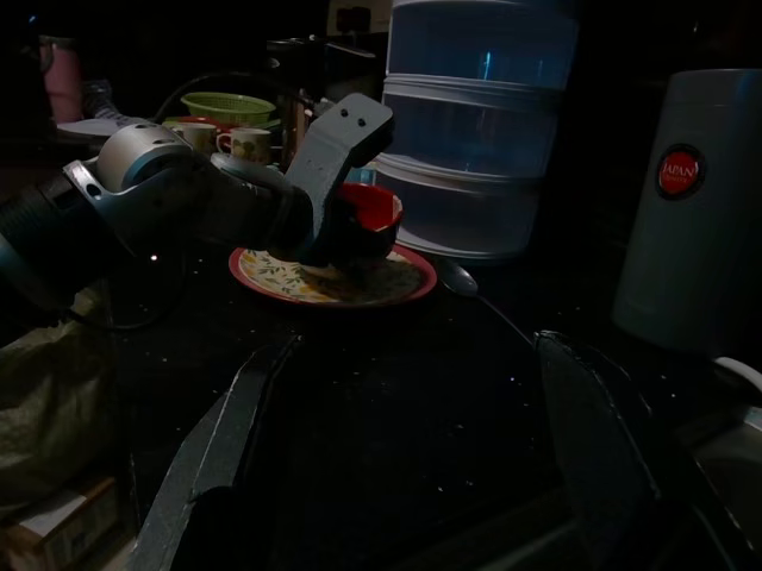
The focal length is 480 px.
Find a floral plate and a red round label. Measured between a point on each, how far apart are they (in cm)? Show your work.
Floral plate: at (403, 278), depth ≈ 50.2 cm
Red round label: at (679, 167), depth ≈ 40.4 cm
Offset in the image plane ≈ 24.8 cm
Depth offset = 50.2 − 40.4 = 9.8 cm
Straight-line distance = √(offset in the image plane² + depth offset²) = √(24.8² + 9.8²) = 26.7 cm
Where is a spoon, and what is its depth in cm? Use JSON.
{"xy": [454, 274], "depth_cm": 52.9}
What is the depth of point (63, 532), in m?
0.822
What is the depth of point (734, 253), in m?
0.397
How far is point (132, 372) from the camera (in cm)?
32.6
